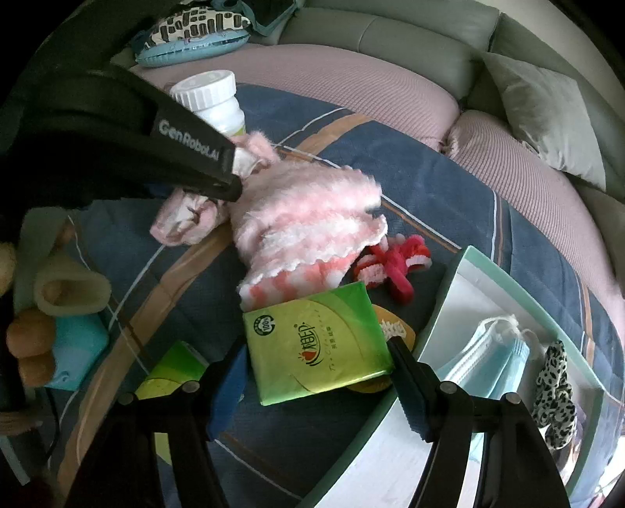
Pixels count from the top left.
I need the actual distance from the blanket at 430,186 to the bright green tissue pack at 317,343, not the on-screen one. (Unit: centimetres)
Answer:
19.2 centimetres
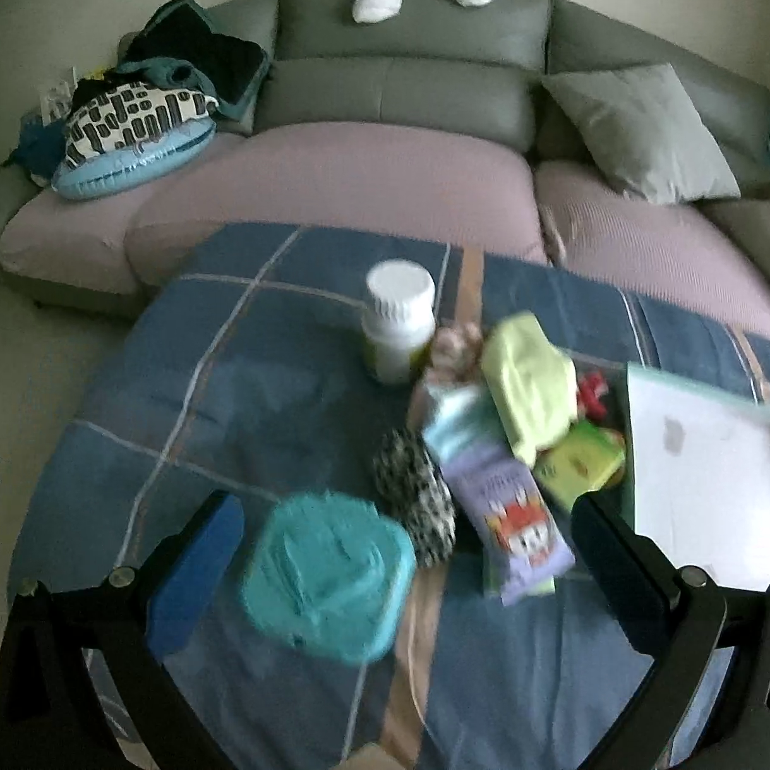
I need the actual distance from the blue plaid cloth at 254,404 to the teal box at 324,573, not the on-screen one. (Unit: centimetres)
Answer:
18.2 centimetres
